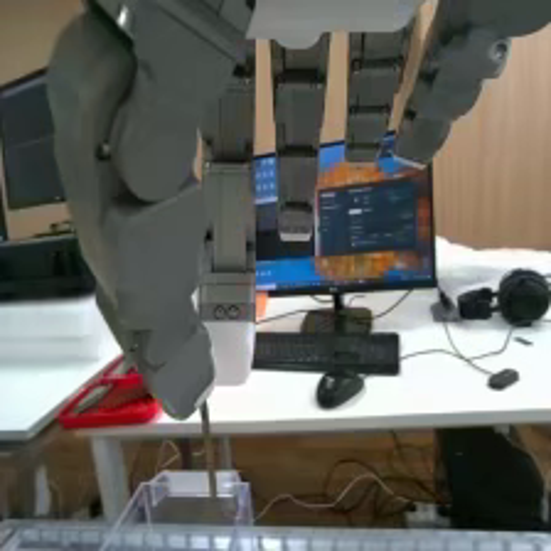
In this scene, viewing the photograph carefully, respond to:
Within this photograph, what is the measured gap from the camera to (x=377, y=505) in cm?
139.3

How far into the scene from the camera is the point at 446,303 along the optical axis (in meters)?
0.97

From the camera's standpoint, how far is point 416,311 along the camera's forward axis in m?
1.01

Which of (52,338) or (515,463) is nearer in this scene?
(515,463)

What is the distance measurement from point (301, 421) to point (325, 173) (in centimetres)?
54.3

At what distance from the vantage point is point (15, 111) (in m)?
1.22

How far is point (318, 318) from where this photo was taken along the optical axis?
1.01 meters

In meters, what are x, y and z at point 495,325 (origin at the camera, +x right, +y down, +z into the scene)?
(0.547, 0.099, 0.846)

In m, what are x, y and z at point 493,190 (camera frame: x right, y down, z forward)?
(1.412, -0.416, 2.207)

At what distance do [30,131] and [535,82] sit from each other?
270.2 centimetres

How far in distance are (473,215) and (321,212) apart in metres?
1.75

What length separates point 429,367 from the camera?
716mm

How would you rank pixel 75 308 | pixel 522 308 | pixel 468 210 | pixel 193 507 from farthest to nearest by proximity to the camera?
pixel 468 210 > pixel 75 308 > pixel 522 308 > pixel 193 507

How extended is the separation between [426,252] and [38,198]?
4.168 feet

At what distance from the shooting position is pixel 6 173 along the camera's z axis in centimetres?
126.5

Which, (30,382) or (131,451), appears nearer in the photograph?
(30,382)

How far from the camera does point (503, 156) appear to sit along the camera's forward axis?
217.3 cm
